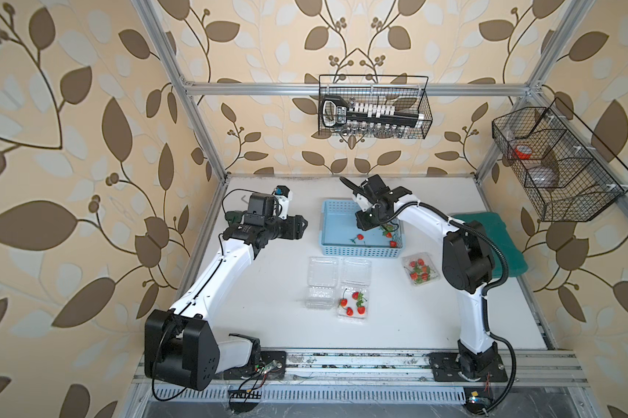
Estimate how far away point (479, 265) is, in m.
0.562
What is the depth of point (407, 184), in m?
1.247
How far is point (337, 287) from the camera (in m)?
0.892
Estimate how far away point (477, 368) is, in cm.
65.2
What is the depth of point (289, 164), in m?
1.239
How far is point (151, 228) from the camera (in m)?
0.802
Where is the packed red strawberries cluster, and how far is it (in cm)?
(421, 274), 92.5 cm
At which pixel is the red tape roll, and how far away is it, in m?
(524, 156), 0.842 m
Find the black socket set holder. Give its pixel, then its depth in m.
(360, 119), 0.867 m
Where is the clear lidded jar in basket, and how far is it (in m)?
(535, 175), 0.735 m
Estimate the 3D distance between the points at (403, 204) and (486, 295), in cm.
26.6
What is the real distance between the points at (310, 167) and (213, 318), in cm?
87.0
